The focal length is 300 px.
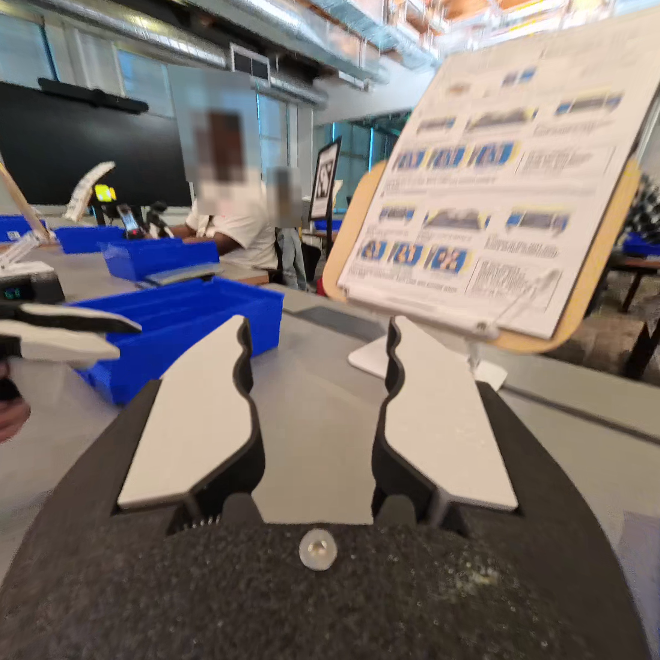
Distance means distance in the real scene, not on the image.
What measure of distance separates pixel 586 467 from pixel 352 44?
18.118 ft

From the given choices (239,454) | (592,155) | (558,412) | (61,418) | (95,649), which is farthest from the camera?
(558,412)

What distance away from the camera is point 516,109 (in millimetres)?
404

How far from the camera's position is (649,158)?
4.36 m

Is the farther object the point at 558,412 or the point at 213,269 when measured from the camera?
the point at 213,269

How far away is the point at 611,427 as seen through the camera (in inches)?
15.28

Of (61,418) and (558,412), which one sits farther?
(558,412)

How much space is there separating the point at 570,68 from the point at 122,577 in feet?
1.94

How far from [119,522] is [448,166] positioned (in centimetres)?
49.7

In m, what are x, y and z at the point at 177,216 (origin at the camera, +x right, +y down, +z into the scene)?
(-2.276, -1.663, 4.473)

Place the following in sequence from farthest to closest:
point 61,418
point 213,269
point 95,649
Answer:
point 213,269
point 61,418
point 95,649

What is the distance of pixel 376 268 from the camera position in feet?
1.47

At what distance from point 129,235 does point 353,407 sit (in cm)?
111.7

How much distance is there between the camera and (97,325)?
275mm

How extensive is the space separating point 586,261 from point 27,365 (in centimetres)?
49.5

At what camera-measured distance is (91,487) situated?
5.9cm

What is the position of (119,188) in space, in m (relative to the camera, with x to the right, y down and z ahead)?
(-2.365, -1.565, 3.357)

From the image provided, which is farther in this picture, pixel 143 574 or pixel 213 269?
pixel 213 269

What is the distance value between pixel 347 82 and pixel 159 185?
11.272 ft

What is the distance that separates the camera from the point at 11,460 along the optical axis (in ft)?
0.98

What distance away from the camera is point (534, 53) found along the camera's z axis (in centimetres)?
43.0

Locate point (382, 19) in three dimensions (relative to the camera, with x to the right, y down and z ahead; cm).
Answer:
(56.6, -345.7, 352.8)

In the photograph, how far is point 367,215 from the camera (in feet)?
1.59
